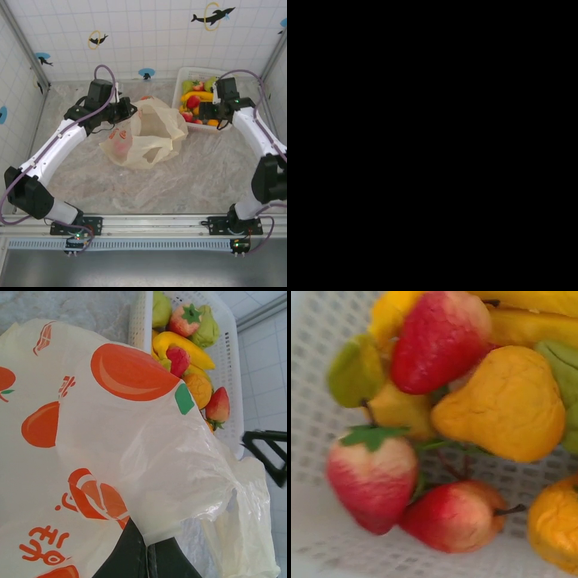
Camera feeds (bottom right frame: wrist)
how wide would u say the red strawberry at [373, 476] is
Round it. 5 cm
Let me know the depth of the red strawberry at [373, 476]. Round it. 20 cm
